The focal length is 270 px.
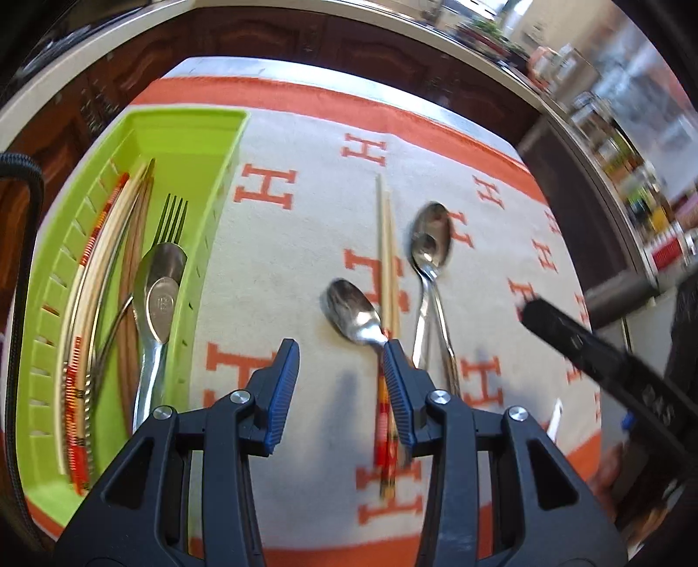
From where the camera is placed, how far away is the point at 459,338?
0.623ft

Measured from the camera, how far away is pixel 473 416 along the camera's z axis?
0.07 metres

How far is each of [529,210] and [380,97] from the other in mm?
283

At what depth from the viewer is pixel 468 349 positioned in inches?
7.41

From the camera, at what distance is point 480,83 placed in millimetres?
574

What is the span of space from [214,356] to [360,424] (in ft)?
0.31

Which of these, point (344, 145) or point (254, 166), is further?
point (344, 145)

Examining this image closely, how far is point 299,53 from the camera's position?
20.39 inches

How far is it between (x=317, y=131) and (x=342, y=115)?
0.06 m

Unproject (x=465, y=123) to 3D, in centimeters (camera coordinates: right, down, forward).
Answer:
(23.0, -27.8, 40.4)

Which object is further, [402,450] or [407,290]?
[407,290]

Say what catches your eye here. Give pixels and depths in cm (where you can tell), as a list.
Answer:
- fork [172, 223]: 14.4 cm
- H-patterned cloth [306, 262]: 18.2 cm
- short spoon [354, 314]: 16.7 cm
- lime green tray [218, 196]

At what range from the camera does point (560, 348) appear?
0.10 m

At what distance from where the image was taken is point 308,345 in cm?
15.8

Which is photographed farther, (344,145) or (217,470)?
(344,145)

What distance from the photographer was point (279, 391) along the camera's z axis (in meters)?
0.08

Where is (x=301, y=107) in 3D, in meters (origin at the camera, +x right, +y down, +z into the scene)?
(-0.048, -0.194, 0.268)

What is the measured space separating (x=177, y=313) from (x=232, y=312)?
0.179 feet
